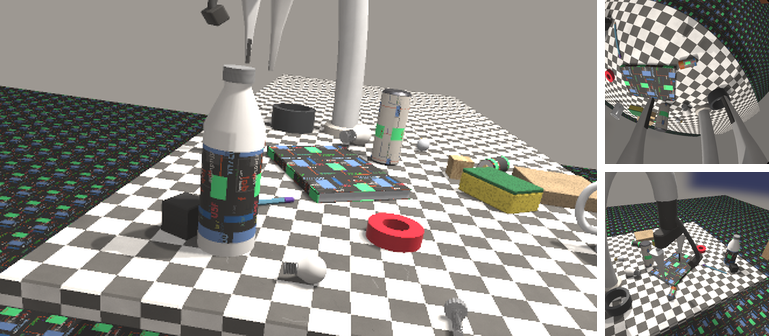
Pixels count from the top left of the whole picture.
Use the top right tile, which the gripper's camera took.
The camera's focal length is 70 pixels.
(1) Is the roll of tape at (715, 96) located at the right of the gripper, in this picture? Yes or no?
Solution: Yes
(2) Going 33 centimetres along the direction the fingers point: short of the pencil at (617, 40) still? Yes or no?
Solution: No
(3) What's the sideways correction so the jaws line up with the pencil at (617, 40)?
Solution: Left: 23.7 centimetres
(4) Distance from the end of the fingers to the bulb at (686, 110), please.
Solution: 24.4 centimetres
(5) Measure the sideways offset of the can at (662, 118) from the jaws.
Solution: Left: 9.2 centimetres
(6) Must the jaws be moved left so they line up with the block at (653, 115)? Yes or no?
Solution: Yes
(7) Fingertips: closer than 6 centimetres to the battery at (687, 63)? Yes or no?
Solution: No
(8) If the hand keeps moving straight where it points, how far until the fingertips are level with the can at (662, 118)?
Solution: 6.2 centimetres
